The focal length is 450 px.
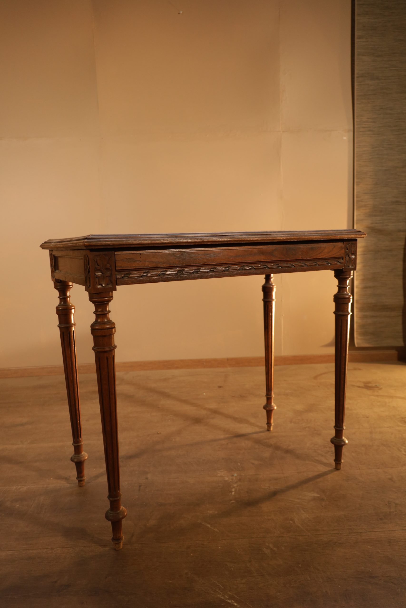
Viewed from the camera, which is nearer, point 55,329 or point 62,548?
point 62,548

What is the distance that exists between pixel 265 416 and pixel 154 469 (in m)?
0.74

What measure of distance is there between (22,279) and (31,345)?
0.47m

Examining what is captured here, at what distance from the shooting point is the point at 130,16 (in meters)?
2.95

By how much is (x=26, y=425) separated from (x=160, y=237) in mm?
1543

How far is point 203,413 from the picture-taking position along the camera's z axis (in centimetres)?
234

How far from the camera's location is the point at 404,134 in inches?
121

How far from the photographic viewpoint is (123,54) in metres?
2.98

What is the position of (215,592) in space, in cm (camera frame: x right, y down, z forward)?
(3, 72, 112)

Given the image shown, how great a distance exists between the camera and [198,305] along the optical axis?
3207 millimetres

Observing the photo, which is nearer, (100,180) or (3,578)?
(3,578)

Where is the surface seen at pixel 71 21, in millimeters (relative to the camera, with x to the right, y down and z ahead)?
(-870, -1867, 2945)

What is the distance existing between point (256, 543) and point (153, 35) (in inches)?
120

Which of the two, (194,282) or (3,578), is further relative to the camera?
(194,282)

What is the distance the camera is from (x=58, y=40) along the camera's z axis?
116 inches

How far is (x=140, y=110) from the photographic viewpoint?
120 inches

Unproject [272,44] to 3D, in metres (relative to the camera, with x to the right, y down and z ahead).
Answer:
(0.47, -1.76, 3.02)

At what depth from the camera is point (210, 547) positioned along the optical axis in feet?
4.24

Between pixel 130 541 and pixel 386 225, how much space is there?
2676 millimetres

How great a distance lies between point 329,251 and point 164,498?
103 centimetres

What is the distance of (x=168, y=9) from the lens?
9.71 ft
